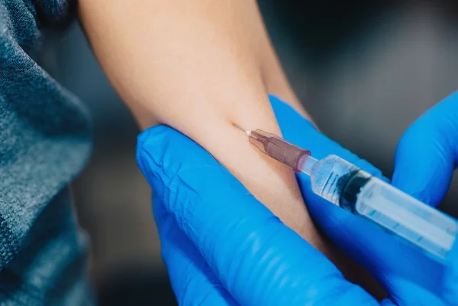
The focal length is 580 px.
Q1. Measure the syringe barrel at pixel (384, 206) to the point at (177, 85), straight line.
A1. 78mm.

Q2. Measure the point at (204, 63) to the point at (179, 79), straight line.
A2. 10mm.

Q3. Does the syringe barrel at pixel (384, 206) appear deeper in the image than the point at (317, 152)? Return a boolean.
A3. False

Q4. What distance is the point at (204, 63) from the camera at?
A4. 194mm.

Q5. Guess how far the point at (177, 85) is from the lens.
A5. 194mm.

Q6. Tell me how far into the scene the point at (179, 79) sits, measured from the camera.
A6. 193mm.

